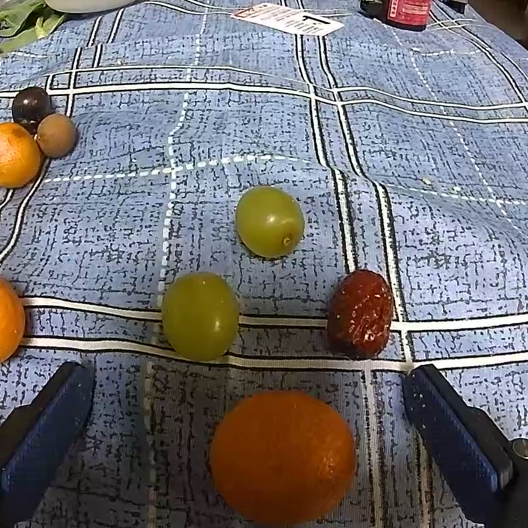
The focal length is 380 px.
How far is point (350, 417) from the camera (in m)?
0.106
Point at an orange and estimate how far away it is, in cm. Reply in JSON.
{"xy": [281, 456], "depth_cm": 7.6}
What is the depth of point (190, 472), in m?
0.095
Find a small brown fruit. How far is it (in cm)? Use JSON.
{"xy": [56, 135], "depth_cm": 16.3}
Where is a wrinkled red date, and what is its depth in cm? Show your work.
Position in the image: (359, 305)
Opposite edges: (328, 307), (392, 319)
Apparent size = √((392 - 328)² + (319 - 307)²) = 65 px
Physical size ≈ 2.0 cm
Depth = focal length · physical size / apparent size = 380 · 2.0 / 65 = 11.7 cm
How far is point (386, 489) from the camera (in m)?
0.093
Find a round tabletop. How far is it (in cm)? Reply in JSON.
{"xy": [469, 177], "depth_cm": 16.6}
